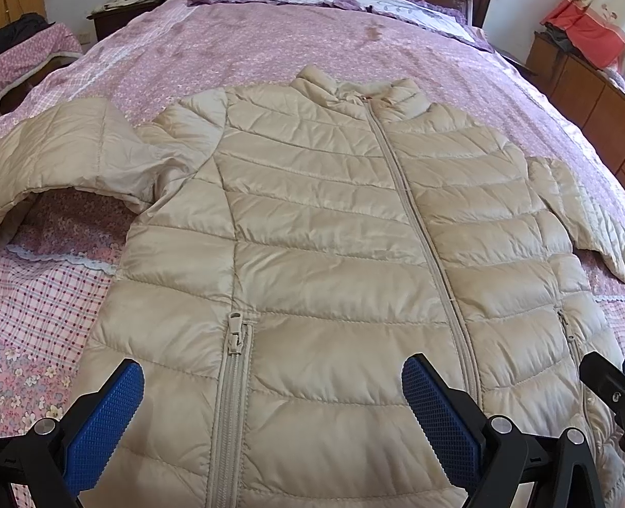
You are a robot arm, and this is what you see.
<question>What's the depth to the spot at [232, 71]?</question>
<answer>44.2 centimeters</answer>
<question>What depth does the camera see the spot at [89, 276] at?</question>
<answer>18.3 centimeters</answer>
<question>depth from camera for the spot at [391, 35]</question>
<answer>77.3 centimeters</answer>
